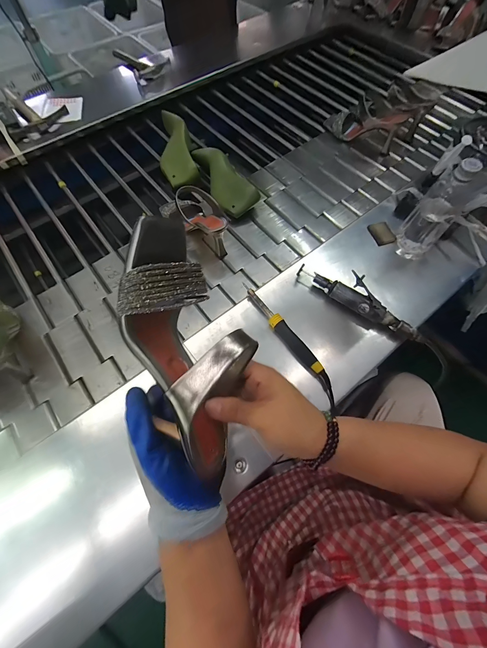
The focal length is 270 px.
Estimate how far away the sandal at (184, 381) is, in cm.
23.7
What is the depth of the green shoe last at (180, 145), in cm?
72.1
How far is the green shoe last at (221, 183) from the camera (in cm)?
68.3
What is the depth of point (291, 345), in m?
0.47
